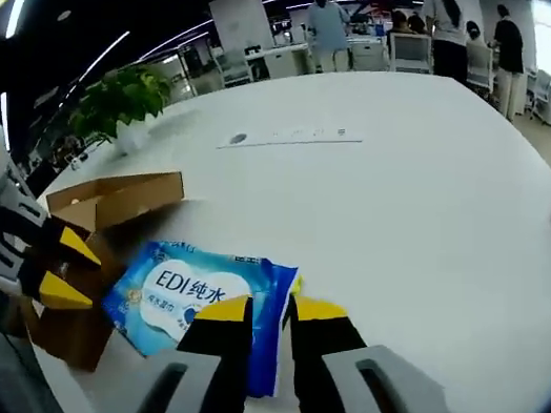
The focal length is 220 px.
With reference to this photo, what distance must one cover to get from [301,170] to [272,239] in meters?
0.123

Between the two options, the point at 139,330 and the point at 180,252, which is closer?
the point at 139,330

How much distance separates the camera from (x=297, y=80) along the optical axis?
0.754 metres

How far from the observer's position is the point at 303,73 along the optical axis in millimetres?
2724

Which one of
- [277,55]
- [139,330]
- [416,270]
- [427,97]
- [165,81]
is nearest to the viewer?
[139,330]

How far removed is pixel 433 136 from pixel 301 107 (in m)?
0.318

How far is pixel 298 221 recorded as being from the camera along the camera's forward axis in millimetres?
248

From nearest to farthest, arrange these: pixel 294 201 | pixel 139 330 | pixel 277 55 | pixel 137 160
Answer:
pixel 139 330 < pixel 294 201 < pixel 137 160 < pixel 277 55

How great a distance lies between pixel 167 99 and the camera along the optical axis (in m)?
0.634

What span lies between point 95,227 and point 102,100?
53.7 cm

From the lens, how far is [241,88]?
85.7 centimetres

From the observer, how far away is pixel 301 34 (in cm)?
381.9

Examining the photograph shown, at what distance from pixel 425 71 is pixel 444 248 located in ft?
7.668

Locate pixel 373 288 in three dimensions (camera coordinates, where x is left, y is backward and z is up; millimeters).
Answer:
(-86, -170, -72)

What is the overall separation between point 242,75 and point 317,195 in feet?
10.558

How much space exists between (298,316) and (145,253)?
0.640 feet

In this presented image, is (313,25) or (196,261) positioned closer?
(196,261)

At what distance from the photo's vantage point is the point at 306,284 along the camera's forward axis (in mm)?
191

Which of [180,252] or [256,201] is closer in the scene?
[180,252]

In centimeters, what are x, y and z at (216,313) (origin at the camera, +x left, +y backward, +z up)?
(2.6, -8.7, -4.7)

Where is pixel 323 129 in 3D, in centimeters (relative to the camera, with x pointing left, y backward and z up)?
(-9.1, -39.3, 14.4)

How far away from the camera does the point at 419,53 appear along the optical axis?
4.592ft

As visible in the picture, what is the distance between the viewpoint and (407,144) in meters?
0.306
